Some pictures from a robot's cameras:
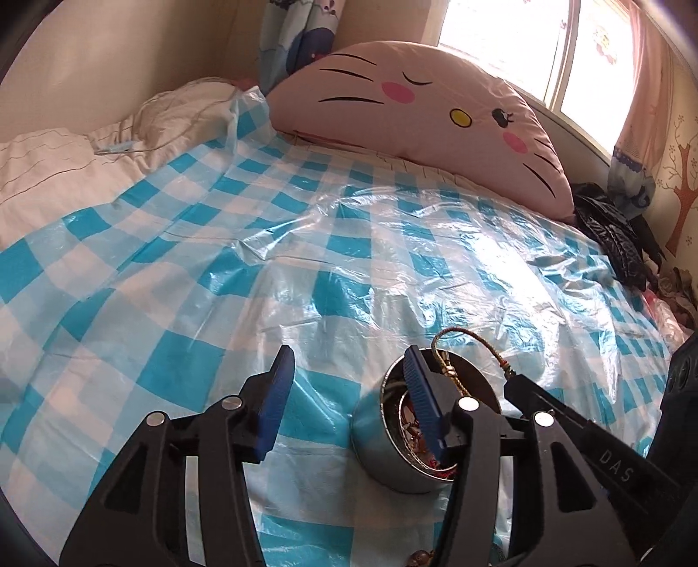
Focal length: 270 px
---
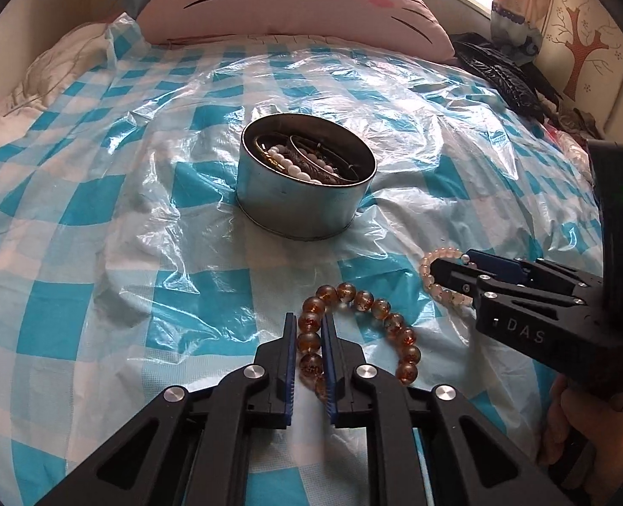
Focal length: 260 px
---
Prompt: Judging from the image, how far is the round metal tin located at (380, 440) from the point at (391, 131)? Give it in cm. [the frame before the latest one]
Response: 76.3 centimeters

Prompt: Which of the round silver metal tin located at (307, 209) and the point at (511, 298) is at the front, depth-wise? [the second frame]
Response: the point at (511, 298)

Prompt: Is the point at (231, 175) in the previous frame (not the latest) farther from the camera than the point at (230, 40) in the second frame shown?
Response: no

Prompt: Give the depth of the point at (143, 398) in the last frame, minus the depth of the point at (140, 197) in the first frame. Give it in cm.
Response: -19.3 centimeters

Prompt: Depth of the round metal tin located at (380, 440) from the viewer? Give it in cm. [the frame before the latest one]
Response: 13.1 centimeters

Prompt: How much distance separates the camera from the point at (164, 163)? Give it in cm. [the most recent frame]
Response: 18.3 centimeters

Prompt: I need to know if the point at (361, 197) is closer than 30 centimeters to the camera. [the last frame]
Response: yes

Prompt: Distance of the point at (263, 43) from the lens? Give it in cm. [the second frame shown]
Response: 56.1 centimeters

